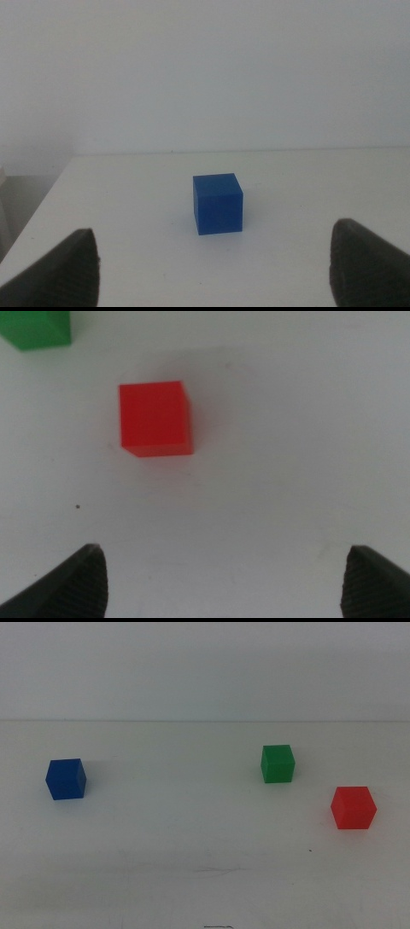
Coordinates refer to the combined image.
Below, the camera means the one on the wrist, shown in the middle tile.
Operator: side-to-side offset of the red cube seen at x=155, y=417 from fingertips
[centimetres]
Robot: Looks like 4.2 centimetres to the left.
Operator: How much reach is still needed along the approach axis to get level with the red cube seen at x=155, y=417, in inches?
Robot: The red cube seen at x=155, y=417: 7.0 inches.
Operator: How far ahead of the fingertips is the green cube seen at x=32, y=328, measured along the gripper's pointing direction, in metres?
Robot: Approx. 0.250 metres.
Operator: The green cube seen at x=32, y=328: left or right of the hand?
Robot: Hmm, left.
